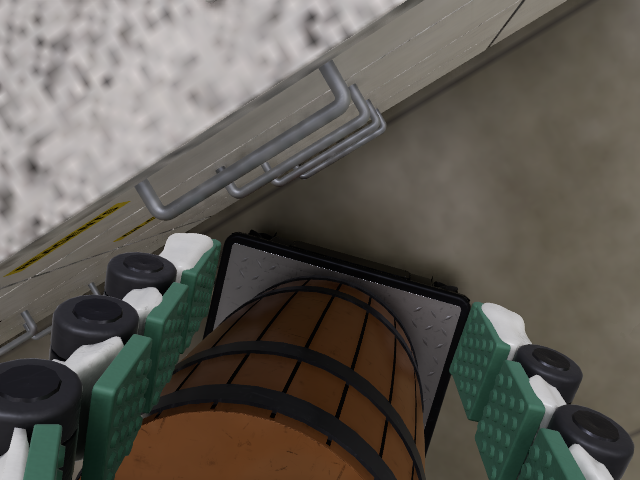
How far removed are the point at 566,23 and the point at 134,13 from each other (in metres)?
1.014

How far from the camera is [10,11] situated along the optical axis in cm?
34.9

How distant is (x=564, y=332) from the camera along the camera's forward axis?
1.215 m

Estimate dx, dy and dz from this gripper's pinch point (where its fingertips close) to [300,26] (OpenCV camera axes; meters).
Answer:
(-0.015, -0.140, 0.178)

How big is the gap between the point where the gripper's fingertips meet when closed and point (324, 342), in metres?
0.595

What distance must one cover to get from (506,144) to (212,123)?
94.7 cm

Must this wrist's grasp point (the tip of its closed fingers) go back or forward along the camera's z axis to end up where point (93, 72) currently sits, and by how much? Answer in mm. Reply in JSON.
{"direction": "forward", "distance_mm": 200}

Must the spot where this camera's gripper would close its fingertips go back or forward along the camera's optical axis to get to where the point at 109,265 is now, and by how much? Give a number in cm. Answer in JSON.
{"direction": "back", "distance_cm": 1.9}

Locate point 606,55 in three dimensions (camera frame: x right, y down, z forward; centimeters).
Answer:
(54.0, -34.8, 112.5)

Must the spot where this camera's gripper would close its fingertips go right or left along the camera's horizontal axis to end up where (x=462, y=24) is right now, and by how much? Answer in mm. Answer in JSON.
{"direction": "right", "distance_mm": 143}

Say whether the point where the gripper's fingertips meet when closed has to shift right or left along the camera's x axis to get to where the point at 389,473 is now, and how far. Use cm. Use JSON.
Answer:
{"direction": "right", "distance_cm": 6.2}

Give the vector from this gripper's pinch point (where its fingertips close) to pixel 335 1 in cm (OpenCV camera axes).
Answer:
(0.4, -15.2, 17.3)

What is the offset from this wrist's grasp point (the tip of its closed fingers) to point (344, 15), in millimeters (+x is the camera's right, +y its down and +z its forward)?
(9, -144, 173)

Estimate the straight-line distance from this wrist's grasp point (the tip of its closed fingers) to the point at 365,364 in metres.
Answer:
0.603

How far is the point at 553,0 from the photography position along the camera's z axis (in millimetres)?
900

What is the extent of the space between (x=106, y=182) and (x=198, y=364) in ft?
1.215

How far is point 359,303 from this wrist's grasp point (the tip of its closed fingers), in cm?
80.6

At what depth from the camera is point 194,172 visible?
1.841 feet

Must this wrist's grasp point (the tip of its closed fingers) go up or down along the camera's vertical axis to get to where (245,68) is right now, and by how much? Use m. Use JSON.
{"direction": "up", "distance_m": 0.119}

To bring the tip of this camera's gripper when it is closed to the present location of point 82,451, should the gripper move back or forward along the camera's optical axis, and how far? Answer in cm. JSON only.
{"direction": "back", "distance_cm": 4.4}
